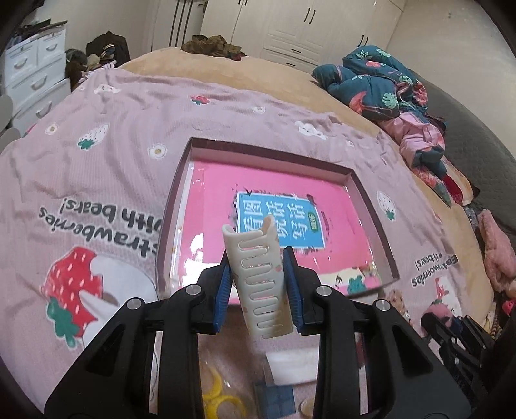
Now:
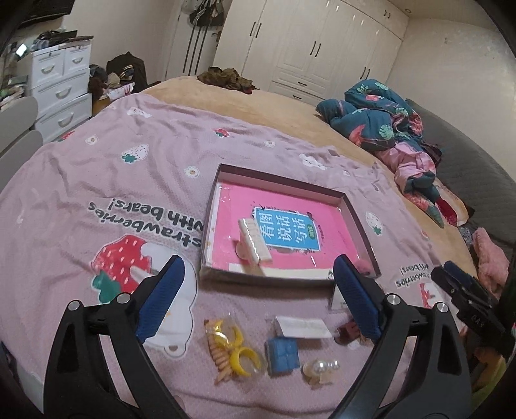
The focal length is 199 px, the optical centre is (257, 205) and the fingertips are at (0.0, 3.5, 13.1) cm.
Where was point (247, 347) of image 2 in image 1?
[228, 395]
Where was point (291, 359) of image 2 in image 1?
[285, 406]
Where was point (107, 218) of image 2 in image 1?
[58, 225]
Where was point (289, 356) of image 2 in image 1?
[282, 403]
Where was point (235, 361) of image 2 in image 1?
[213, 415]
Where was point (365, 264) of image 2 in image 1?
[378, 261]
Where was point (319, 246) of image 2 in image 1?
[323, 241]
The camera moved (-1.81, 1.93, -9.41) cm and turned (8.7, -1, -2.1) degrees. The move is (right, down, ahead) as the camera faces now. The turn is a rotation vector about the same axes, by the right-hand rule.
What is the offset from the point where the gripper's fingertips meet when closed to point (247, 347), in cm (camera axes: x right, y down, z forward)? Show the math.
Same point in image 1: (228, 395)
Lens distortion: too large to triangulate
Estimated depth ≈ 17.6 cm
Right of the camera ≈ -1.1 cm
Down from the camera ≈ 15.5 cm
Offset = (right, down, depth) − fingertips = (-1.1, 15.5, 17.6) − (0.0, 3.5, 13.1) = (-1.1, 12.0, 4.5) cm
Between the fingers? no
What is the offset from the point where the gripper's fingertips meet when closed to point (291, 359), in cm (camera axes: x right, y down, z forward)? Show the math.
Same point in image 1: (285, 406)
Lens distortion: too large to triangulate
Estimated depth ≈ 17.0 cm
Right of the camera ≈ 3.7 cm
Down from the camera ≈ 17.1 cm
Offset = (right, down, depth) − fingertips = (3.7, 17.1, 17.0) − (0.0, 3.5, 13.1) = (3.7, 13.6, 3.9) cm
Between the fingers? no
